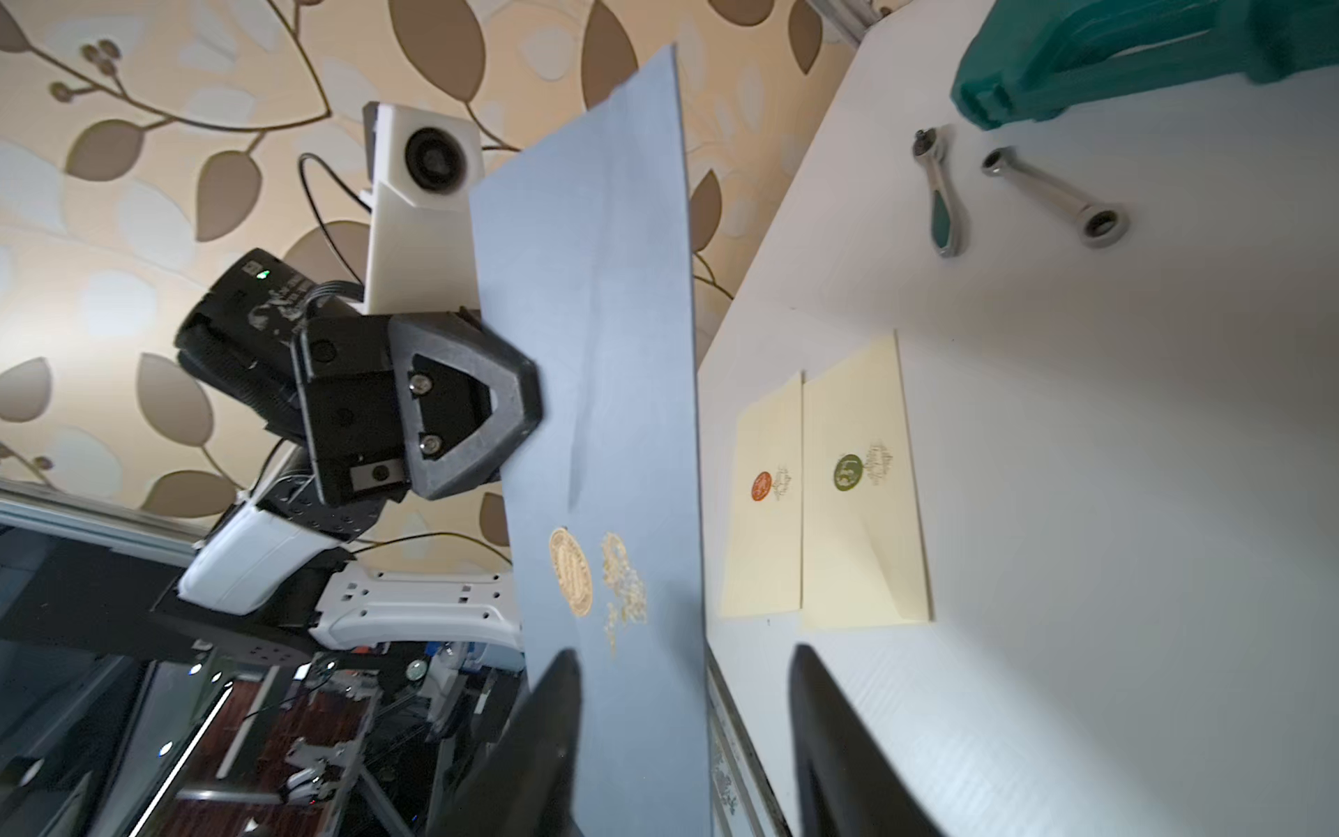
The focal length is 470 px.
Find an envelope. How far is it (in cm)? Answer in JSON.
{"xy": [862, 573], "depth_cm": 33.5}
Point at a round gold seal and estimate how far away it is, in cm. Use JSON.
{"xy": [565, 550], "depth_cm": 15.7}
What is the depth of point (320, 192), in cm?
56.4
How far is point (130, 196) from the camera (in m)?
0.512
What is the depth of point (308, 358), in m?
0.179
